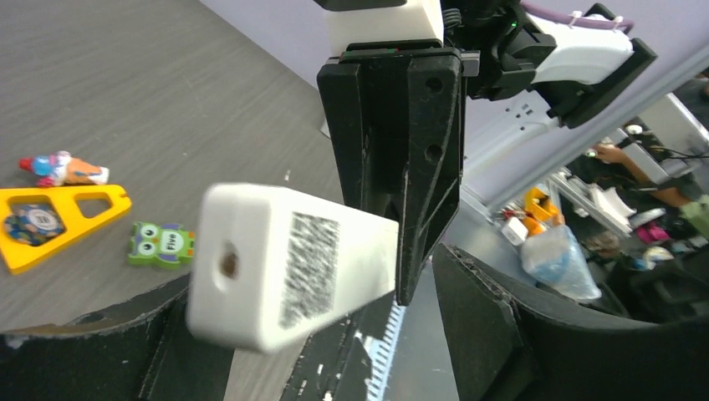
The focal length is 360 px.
<question>How far off is the spot at <56, 179> from whoever took this picture in mm? Leave out the unit.</question>
<answer>398</answer>
<question>For this image, is the camera closer to the spot at <506, 269> or not, when compared with the spot at <140, 138>?</question>
<answer>No.</answer>
<question>How much distance separates the camera from the spot at <669, 176> in mm? Leave out the unit.</question>
<answer>791</answer>
<question>Hey, which is nearer the camera, the spot at <670, 158> or the spot at <669, 267>?</question>
<answer>spot at <670, 158></answer>
<question>Tell me the distance between the camera and the spot at <395, 113>. Measure in mm. Leave out the unit.</question>
<answer>193</answer>
<question>distance between the spot at <395, 113> and the spot at <669, 176> in mm? Leave out the unit.</question>
<answer>902</answer>
